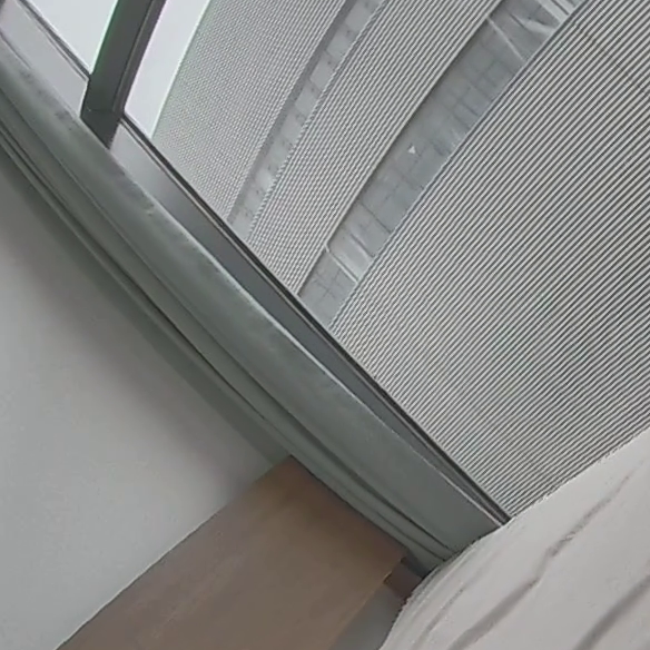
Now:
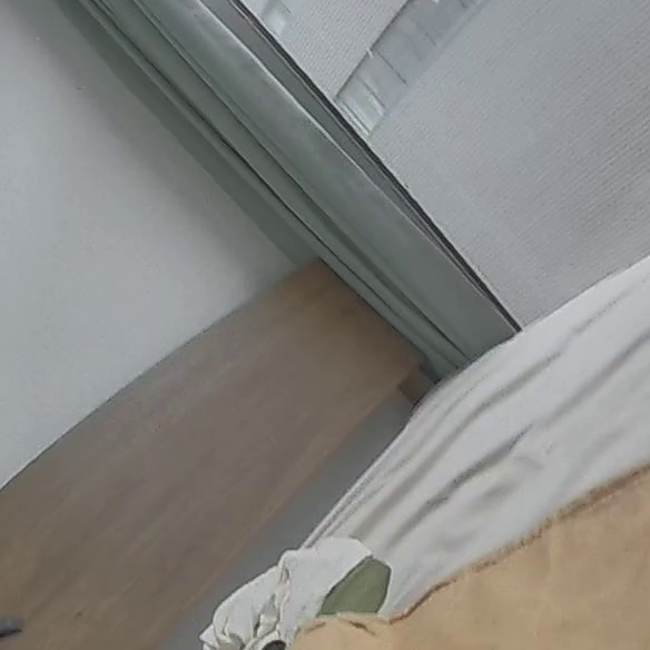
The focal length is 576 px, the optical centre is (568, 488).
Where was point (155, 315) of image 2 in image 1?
[127, 531]
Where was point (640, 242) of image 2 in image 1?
[617, 421]
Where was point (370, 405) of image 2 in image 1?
[353, 610]
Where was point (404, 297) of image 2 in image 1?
[381, 495]
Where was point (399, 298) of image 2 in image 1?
[376, 496]
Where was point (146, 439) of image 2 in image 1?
out of view
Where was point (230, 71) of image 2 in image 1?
[189, 273]
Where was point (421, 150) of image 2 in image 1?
[387, 341]
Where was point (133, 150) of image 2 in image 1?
[100, 353]
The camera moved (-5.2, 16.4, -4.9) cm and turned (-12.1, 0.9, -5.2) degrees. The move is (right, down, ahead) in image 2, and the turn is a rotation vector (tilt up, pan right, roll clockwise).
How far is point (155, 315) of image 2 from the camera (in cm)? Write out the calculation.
In image 1: (127, 531)
Lens distortion: too large to triangulate
Depth by eye ~ 107.8 cm
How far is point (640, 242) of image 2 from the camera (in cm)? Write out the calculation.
In image 1: (617, 421)
Lens distortion: too large to triangulate
Depth by eye ~ 124.8 cm
